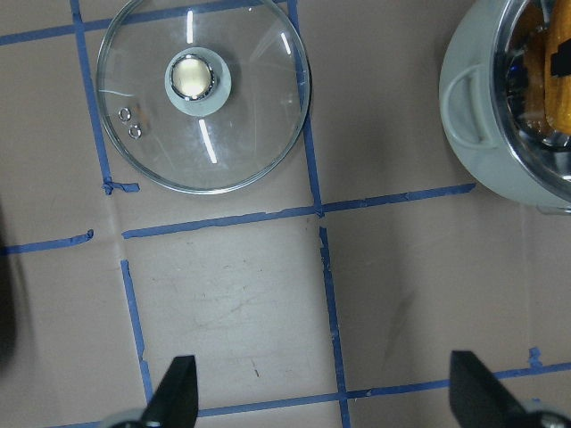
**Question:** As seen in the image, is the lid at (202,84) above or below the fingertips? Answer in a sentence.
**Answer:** The lid at (202,84) appears above the fingertips in the image.

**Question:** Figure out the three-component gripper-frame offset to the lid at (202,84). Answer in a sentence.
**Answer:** Relative to the gripper's fingertips, the lid at (202,84) is positioned 4 inches to the left, 6 inches up and 10 inches forward.

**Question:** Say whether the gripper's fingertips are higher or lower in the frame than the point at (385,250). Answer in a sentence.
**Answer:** In the frame, the gripper's fingertips appear lower than the point at (385,250).

